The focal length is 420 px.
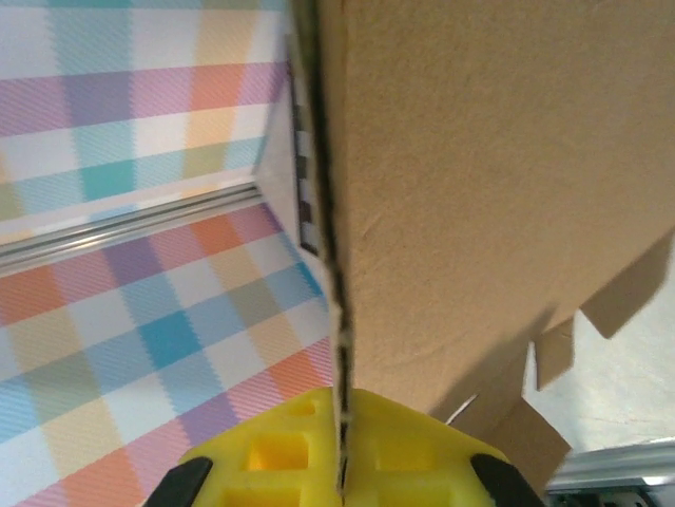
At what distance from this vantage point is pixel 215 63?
2.056ft

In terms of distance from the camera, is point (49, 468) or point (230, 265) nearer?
point (49, 468)

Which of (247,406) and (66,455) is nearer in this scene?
(66,455)

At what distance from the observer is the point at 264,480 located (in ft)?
0.193

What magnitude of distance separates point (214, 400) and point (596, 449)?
573mm

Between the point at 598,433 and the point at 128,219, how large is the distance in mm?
834

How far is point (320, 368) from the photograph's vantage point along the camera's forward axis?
2.715ft

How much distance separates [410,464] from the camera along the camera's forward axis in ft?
0.237

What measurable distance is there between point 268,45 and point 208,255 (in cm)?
42.4

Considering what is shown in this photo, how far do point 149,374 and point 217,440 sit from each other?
28.63 inches

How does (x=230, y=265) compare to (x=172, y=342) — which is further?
(x=230, y=265)

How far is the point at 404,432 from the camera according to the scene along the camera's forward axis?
0.071 m

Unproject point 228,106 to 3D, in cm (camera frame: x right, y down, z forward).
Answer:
(-18.1, -25.8, 71.7)

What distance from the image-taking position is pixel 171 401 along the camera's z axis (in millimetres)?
701

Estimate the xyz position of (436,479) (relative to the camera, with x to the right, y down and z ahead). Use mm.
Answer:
(15, 32, 59)

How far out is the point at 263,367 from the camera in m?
0.788

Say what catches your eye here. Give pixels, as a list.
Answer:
- sheet (496, 190)

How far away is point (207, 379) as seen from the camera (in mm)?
740
